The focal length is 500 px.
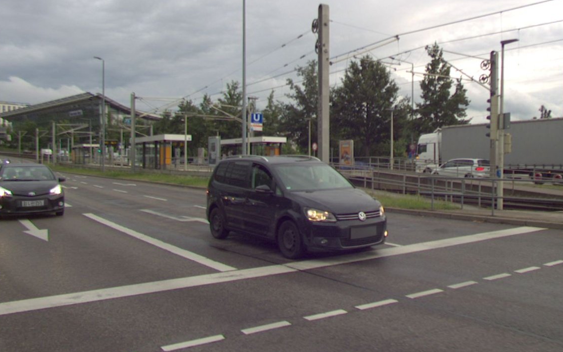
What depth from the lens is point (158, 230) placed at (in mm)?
12061

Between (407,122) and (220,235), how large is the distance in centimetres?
4178

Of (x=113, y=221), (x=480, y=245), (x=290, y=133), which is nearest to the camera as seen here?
(x=480, y=245)

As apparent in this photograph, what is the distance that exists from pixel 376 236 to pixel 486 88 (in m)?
21.9

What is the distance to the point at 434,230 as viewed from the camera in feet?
35.4

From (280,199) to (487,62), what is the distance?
23.6 m

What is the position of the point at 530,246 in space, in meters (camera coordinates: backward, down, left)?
(-8.45, 1.23, -4.43)

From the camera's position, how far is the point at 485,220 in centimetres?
1156

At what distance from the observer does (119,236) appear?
11.1 metres

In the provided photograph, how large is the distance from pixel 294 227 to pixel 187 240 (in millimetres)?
3297

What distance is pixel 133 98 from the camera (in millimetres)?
45426

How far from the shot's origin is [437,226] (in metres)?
11.2

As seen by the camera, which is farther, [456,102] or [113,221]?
[456,102]

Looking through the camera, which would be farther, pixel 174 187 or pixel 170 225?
pixel 174 187

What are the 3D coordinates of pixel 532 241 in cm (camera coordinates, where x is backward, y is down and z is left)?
(-898, 121, -474)

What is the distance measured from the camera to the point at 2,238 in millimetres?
11202

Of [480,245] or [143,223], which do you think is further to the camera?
[143,223]

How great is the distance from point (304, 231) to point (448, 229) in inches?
184

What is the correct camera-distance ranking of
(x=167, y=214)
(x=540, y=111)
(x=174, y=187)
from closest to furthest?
(x=167, y=214)
(x=174, y=187)
(x=540, y=111)

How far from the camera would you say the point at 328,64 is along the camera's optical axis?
19364 mm

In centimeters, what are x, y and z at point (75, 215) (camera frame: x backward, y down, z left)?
(-1585, 114, 613)

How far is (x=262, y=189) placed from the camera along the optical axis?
835 centimetres

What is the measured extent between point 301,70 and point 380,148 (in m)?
14.5
